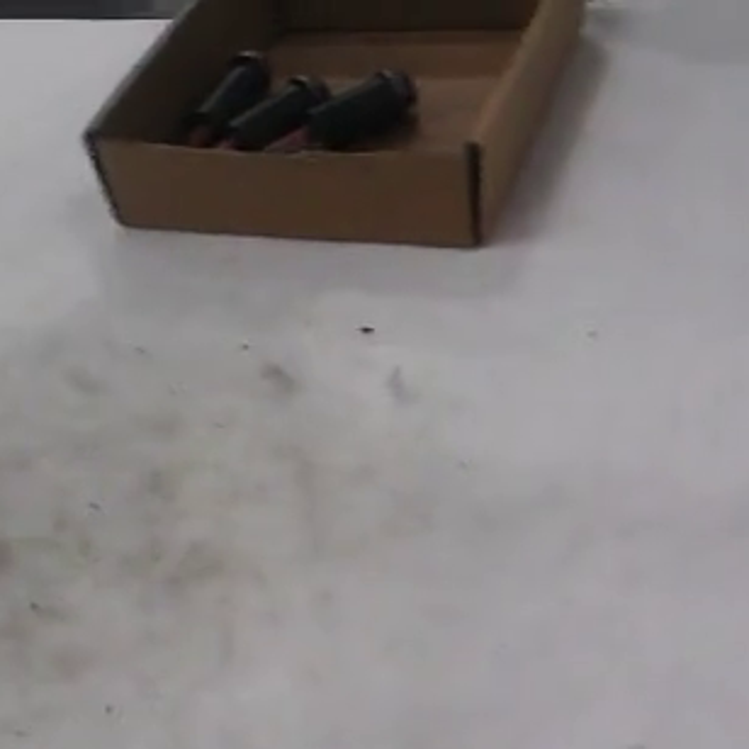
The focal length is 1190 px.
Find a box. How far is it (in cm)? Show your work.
Position in the image: (302, 198)
Edges: (91, 124), (541, 124)
Size in pixels = 541 − 91 = 450 px
Real size ≈ 16.4 cm
Depth = focal length × real size / size in pixels = 1190 × 16.4 / 450 = 43.4 cm
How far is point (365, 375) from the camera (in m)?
0.38
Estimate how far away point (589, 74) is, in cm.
47.9
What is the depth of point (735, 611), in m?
0.30
